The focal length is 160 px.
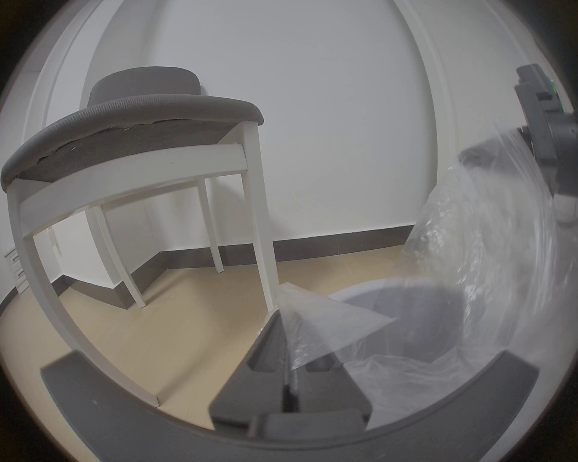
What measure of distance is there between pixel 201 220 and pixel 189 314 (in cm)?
35.2

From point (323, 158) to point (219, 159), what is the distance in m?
0.427

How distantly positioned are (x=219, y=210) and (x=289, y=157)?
12.77 inches

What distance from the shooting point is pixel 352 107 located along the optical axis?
44.6 cm

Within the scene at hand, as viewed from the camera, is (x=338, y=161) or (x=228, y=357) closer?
(x=228, y=357)

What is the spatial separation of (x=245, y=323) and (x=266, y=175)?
467 millimetres

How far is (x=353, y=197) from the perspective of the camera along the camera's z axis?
564 millimetres

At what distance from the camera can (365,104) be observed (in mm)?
439

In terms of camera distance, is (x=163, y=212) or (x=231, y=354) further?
(x=163, y=212)

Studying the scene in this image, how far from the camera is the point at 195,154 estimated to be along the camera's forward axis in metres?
0.157

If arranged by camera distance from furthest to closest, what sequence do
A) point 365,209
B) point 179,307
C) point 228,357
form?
point 365,209 → point 179,307 → point 228,357

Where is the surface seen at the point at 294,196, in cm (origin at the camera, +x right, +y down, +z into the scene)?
(2.1, -12.6, 55.5)

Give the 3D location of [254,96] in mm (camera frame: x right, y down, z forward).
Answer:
(-118, -462, 424)

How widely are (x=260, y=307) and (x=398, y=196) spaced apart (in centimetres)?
67.4

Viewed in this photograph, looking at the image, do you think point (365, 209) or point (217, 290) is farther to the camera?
point (365, 209)

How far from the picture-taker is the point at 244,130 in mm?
186

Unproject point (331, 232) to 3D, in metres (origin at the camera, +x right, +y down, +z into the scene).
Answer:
(0.173, 0.004, 0.610)

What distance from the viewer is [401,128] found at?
469mm

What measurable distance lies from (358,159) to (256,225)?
19.13 inches

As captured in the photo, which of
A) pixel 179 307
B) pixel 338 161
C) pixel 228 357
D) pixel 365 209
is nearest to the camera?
pixel 228 357

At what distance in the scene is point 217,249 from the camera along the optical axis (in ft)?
1.860

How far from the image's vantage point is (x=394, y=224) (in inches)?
24.10

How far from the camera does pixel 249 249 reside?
612 mm
